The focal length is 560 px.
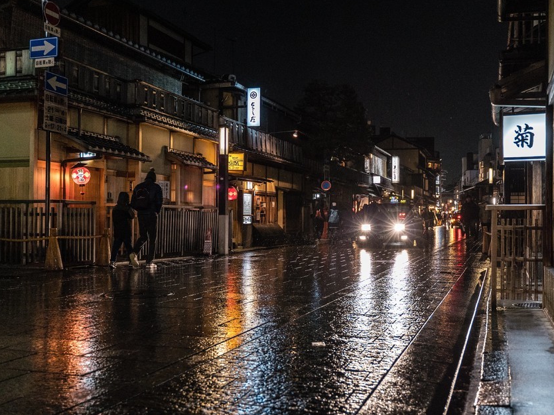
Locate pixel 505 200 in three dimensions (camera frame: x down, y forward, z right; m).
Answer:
(-0.28, 22.35, 9.20)

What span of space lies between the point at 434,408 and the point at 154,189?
38.1 ft

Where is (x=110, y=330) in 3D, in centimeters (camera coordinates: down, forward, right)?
(147, 676, -199)

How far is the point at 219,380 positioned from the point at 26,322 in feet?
12.3

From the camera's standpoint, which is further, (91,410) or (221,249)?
(221,249)

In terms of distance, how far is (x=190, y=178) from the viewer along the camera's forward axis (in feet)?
77.5

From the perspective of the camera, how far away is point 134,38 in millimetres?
23191

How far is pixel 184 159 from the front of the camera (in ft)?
72.0

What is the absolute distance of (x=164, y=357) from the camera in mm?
5461

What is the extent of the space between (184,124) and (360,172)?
95.1 ft

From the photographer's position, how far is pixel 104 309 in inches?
325

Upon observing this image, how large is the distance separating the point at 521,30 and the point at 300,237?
16.4 m

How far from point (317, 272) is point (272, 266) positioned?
6.74 feet

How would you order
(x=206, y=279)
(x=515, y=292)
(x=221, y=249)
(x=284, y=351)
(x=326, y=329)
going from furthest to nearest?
(x=221, y=249), (x=206, y=279), (x=515, y=292), (x=326, y=329), (x=284, y=351)

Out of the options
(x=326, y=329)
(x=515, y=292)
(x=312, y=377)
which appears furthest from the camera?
(x=515, y=292)

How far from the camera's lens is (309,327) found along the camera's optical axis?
6962 millimetres

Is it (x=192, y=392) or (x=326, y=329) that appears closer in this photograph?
(x=192, y=392)

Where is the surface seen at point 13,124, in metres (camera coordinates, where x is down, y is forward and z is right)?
(-2.29, 15.80, -7.30)

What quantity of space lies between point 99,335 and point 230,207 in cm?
1966

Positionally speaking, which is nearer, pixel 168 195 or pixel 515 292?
pixel 515 292

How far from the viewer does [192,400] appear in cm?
416

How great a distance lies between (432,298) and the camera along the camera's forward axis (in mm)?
9495

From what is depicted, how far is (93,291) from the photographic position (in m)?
10.2
